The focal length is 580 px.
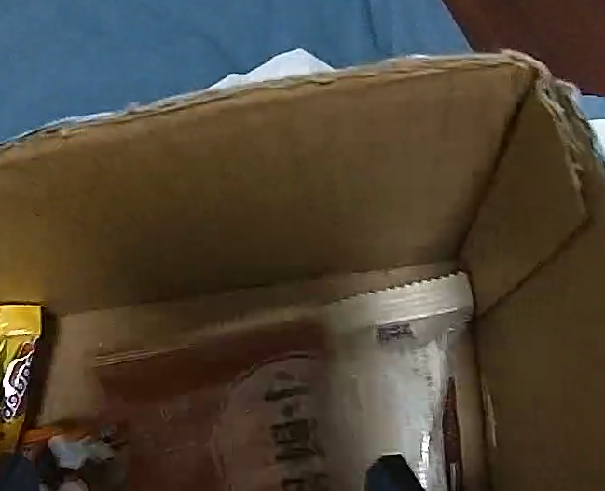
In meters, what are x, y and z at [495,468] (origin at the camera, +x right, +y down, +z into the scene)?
(0.067, 0.072, 0.175)

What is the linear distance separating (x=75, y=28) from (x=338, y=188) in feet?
2.765

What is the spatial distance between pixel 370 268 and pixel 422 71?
111 millimetres

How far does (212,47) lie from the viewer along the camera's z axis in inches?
31.22

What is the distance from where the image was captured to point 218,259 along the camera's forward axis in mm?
181

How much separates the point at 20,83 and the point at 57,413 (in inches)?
29.76

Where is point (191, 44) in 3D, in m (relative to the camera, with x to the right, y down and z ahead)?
(-0.153, -0.298, 0.797)

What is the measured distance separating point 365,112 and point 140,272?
104 millimetres

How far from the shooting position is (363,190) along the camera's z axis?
14.2cm

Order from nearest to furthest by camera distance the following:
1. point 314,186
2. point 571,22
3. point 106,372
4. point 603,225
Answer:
point 603,225 → point 314,186 → point 106,372 → point 571,22

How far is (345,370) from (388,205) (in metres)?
0.053

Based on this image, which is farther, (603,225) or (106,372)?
(106,372)

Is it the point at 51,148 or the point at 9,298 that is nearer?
the point at 51,148

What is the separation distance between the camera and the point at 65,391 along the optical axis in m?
0.206

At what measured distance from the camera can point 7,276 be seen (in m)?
0.166

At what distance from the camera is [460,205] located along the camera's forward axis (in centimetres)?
15.7

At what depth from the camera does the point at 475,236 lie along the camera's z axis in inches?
6.80

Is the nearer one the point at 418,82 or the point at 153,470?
the point at 418,82

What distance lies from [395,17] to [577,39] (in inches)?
27.63

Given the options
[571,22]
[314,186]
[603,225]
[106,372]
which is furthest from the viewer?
[571,22]

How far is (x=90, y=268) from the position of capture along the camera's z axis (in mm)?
172

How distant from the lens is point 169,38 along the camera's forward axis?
80.3 centimetres

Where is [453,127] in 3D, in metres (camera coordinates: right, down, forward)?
(0.032, -0.025, 0.117)
